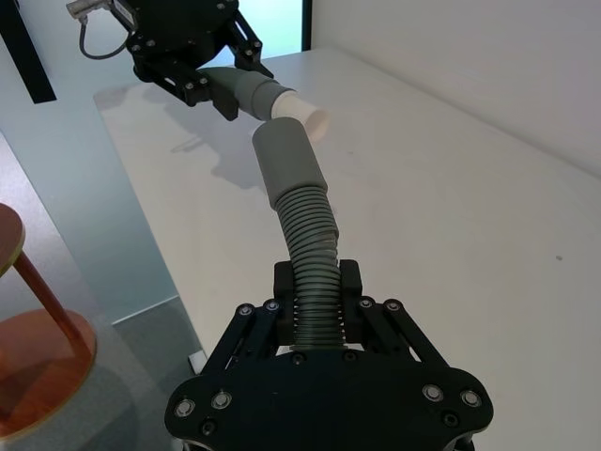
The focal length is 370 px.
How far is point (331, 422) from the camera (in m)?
0.10
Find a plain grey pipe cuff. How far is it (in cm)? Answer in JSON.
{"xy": [288, 164], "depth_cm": 18.2}
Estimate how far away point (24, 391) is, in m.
1.18
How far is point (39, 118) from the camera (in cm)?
79.1
